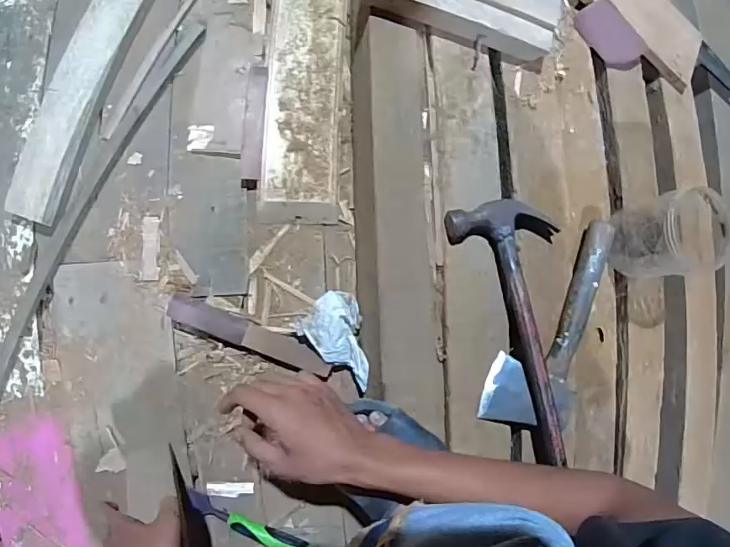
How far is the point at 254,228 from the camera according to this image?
0.658m

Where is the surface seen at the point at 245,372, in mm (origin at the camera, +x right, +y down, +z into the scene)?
(-154, 125, 644)

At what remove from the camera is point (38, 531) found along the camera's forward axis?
59.7 cm

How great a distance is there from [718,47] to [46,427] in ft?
4.252

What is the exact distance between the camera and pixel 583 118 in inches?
24.01

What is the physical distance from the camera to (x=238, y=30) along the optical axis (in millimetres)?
653

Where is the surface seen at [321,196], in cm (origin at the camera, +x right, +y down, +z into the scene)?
(-5.5, -9.7, 64.8)

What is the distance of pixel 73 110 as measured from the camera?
1.942ft

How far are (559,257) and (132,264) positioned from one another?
1.777 ft

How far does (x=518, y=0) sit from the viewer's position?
539 millimetres

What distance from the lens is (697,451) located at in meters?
0.620

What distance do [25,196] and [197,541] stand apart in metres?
0.526

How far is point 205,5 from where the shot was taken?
0.657m

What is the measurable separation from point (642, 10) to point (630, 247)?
0.360m

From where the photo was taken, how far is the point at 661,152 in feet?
2.114

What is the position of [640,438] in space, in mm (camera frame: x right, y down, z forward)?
(366, 222, 596)

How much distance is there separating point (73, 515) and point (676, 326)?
35.76 inches
